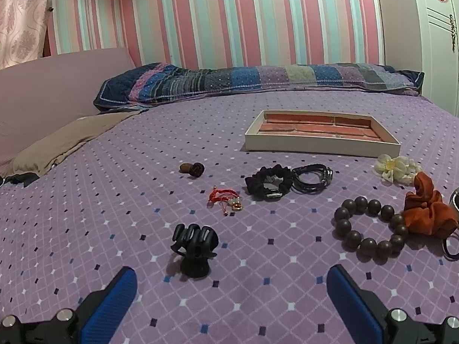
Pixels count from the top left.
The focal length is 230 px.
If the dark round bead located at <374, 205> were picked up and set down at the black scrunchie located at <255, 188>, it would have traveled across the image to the left.
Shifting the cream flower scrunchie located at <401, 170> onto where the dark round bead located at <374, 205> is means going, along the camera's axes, 8.9 cm to the left, 5.4 cm down and 3.9 cm back.
